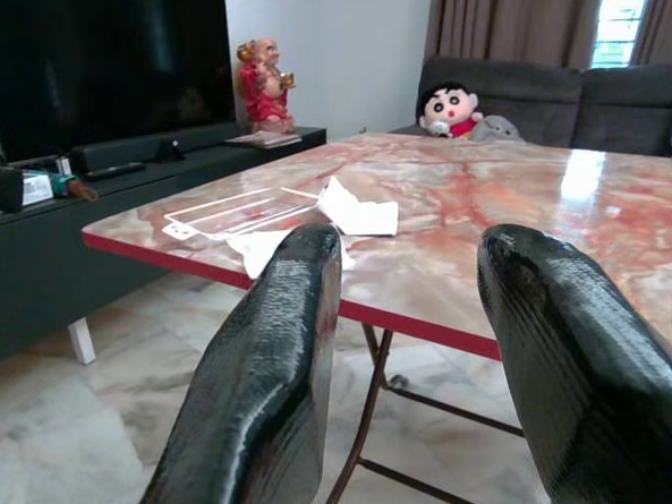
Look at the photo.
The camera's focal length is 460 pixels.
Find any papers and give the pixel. (356, 211)
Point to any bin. I can't see the bin here.
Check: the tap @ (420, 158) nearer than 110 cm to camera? I'd need a view that shows the tap, and this one doesn't.
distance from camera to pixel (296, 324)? 6.0 cm
